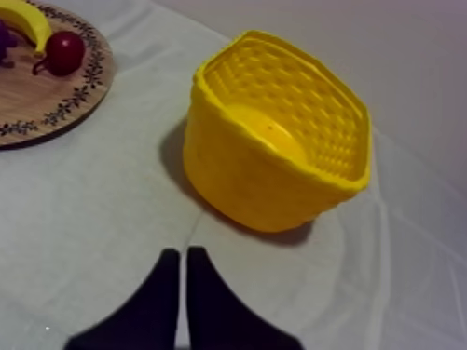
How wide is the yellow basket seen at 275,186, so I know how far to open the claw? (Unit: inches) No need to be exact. 6 in
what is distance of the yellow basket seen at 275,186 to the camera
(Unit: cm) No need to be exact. 28 cm
